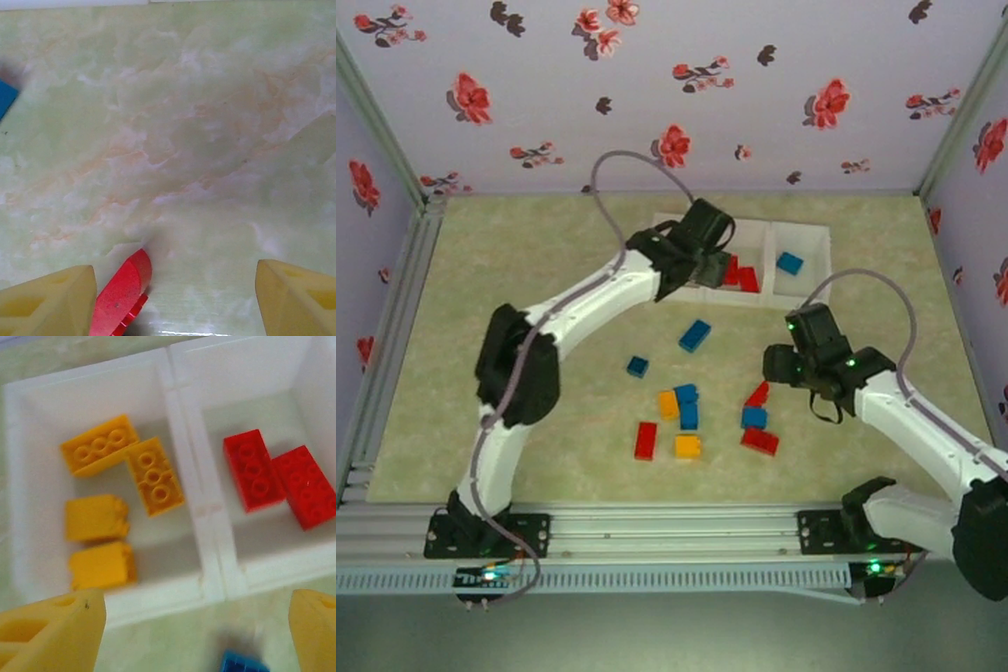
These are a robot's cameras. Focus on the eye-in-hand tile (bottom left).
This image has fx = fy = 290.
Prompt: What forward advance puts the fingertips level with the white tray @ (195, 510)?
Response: 7.9 centimeters

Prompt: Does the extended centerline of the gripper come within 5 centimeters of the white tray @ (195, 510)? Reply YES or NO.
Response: YES

